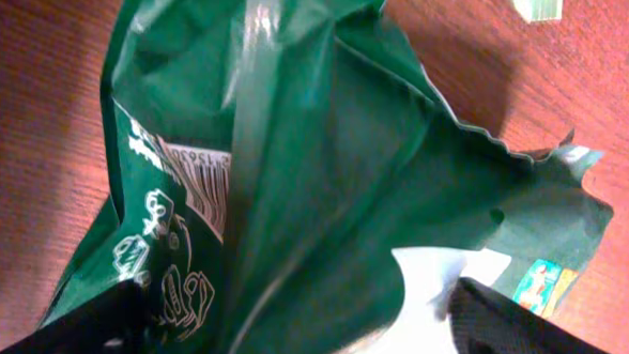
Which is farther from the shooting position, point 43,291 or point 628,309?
point 628,309

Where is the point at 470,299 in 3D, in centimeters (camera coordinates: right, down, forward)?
(3.8, 3.0, 8.6)

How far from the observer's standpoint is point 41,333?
6.3cm

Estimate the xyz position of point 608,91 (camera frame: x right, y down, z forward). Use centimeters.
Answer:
(17.8, -5.2, 21.3)

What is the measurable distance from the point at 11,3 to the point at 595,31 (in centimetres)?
25.5

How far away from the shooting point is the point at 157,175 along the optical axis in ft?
0.313

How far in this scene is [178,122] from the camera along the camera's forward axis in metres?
0.098

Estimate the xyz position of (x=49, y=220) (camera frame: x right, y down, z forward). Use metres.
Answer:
(-0.091, 0.015, 0.116)

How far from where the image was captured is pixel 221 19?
10.5 centimetres

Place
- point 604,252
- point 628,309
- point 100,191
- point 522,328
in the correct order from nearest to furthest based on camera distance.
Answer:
point 522,328 < point 100,191 < point 604,252 < point 628,309

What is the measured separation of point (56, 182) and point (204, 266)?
0.220 ft

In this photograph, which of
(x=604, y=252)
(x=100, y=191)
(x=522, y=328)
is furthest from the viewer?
(x=604, y=252)

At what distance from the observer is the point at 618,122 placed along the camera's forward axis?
9.08 inches

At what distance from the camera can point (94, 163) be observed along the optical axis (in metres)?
0.115

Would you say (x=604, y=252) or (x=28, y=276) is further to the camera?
(x=604, y=252)

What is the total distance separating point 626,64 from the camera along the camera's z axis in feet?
0.690

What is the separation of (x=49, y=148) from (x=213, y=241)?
0.221 feet

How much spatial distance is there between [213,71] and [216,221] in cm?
4.6

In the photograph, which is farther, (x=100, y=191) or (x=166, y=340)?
(x=100, y=191)

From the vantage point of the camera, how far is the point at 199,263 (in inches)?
3.41

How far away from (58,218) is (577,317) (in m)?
0.409

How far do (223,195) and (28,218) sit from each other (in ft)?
0.251

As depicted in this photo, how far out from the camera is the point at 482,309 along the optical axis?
8.1 cm
